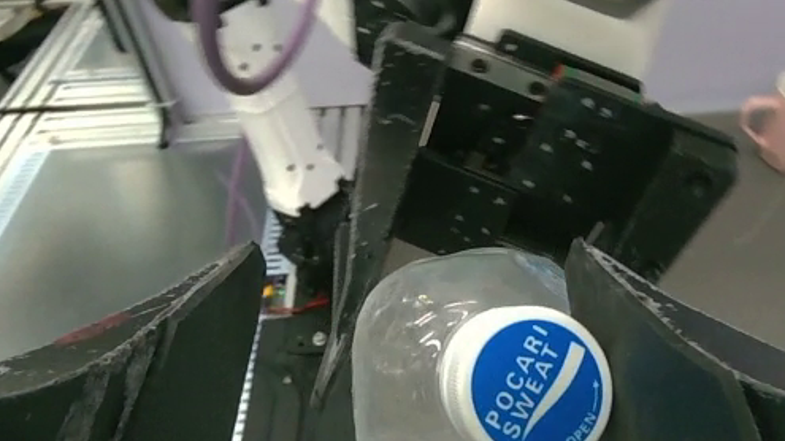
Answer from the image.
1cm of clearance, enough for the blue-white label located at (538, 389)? No
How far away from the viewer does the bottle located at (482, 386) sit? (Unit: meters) 0.113m
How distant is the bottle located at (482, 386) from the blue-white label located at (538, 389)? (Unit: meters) 0.010m
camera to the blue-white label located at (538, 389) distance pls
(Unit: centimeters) 11.4cm
